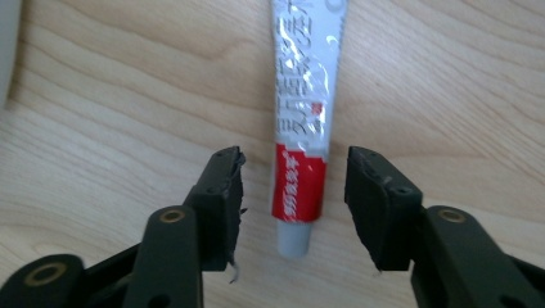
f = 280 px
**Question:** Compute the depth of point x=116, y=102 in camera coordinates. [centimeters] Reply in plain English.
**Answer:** Point x=116, y=102 lies at roughly 11.3 centimeters from the camera.

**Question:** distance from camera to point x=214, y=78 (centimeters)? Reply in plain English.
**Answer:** Point x=214, y=78 lies at roughly 11.0 centimeters from the camera.

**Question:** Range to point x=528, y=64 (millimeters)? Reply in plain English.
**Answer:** The estimated depth of point x=528, y=64 from the camera is 107 millimeters.

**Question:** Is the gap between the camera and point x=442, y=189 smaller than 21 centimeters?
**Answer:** Yes.

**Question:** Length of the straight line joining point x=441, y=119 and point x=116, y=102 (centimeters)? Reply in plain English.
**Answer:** The segment joining point x=441, y=119 and point x=116, y=102 has a length of 13.3 centimeters.

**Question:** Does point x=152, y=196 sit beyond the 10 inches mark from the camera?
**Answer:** No.

